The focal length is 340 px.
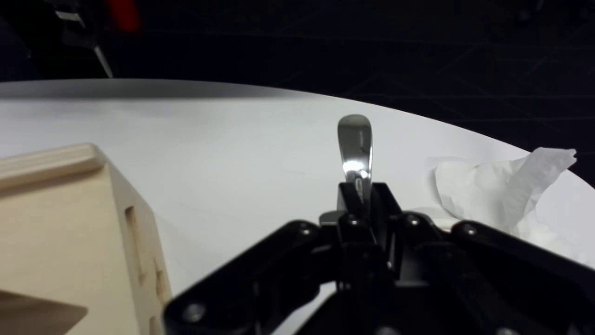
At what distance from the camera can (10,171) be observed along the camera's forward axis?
15.1 centimetres

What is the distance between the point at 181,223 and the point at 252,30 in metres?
1.168

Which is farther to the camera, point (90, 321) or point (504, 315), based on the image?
point (90, 321)

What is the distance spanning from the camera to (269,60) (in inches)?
49.86

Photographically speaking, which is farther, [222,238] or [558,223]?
[558,223]

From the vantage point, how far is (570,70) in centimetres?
162.6

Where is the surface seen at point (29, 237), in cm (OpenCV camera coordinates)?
(-11.7, 3.0, 14.8)

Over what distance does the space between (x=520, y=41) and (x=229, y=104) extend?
1.777m

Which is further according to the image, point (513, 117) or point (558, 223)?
point (513, 117)

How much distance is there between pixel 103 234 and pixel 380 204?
12.5 centimetres

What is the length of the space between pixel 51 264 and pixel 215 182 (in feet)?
0.541

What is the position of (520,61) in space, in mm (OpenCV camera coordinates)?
(1010, -493, 1563)

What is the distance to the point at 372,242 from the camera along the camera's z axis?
113 millimetres

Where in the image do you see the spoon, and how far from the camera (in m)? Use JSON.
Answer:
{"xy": [355, 140], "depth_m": 0.189}

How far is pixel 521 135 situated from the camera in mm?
1405

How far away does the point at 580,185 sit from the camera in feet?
1.289

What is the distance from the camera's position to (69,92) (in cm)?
30.3

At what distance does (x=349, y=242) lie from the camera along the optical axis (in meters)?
0.107

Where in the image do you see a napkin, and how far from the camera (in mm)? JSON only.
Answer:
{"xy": [492, 196], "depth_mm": 353}
